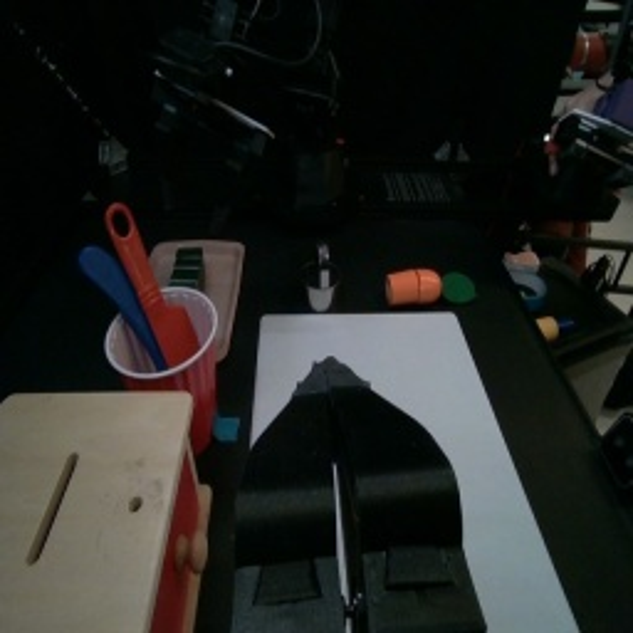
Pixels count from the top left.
### Which has more distance from the camera: the spot at pixel (384,352) or the toy knives at (139,278)?
Options: the spot at pixel (384,352) | the toy knives at (139,278)
the spot at pixel (384,352)

### Depth reading at the spot at pixel (48,498)?
Options: 23.5 cm | 44.7 cm
23.5 cm

### What's the depth of the spot at pixel (142,305) in this frame?
Options: 34.3 cm | 17.6 cm
34.3 cm

